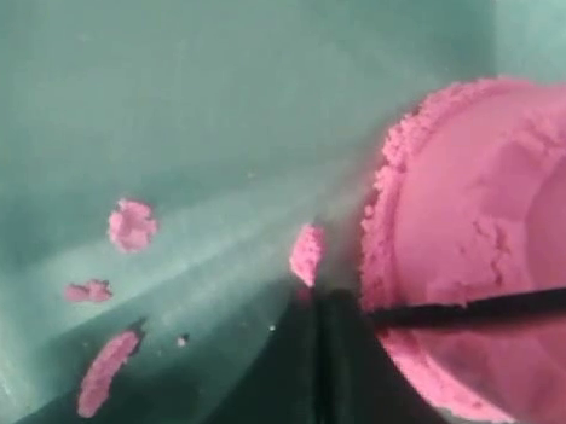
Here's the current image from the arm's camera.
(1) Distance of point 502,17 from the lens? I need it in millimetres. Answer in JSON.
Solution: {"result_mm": 134}
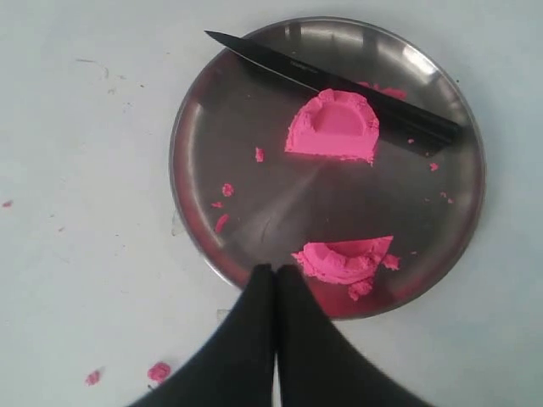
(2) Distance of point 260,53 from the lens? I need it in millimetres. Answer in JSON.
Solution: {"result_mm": 368}
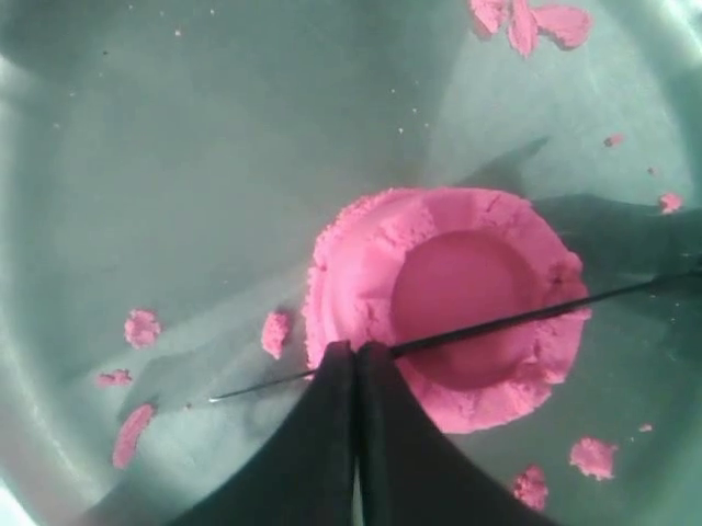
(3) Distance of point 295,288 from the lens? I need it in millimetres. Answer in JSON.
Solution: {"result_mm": 160}
